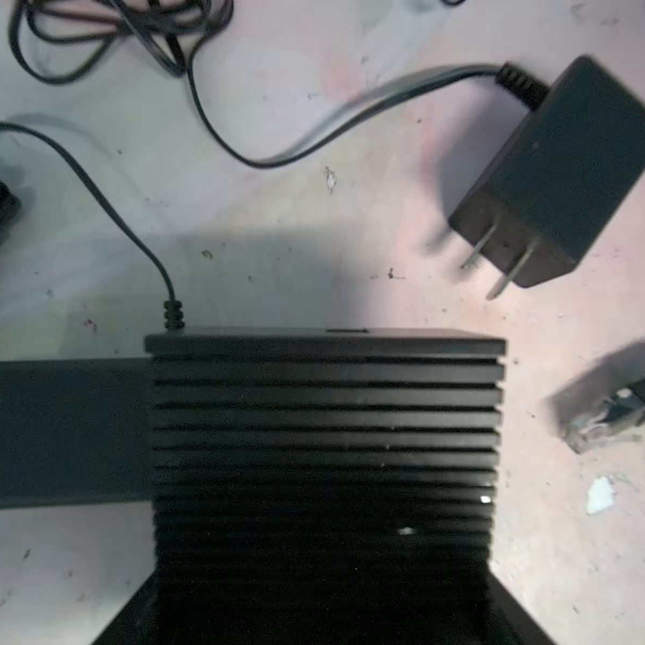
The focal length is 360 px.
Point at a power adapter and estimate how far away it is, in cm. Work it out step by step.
Location: (537, 209)
Edges: (501, 149), (604, 226)
Size in the image = sqrt((604 - 501)**2 + (226 - 149)**2) = 129 px
Real size ~ 3.5 cm
Depth = focal length * real size / size in the image = 360 * 3.5 / 129 = 9.8 cm
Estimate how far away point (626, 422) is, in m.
0.11
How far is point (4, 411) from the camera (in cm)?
9.2
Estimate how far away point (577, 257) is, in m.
0.10
